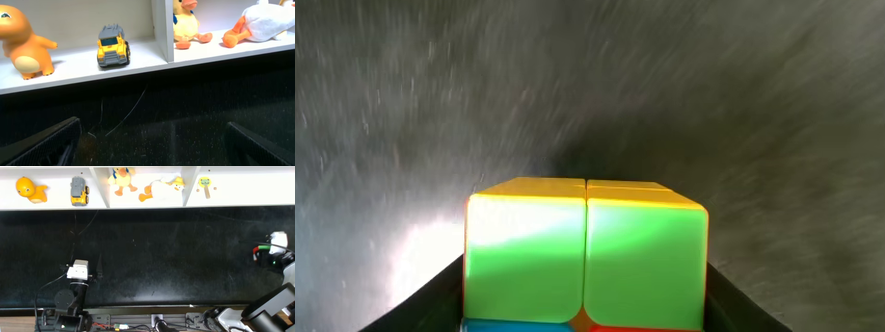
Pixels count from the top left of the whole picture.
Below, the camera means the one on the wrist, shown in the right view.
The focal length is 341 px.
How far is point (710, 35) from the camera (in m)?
0.16
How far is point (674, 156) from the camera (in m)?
0.15
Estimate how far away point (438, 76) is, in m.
0.15
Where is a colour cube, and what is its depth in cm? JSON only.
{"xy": [585, 254], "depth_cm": 7.1}
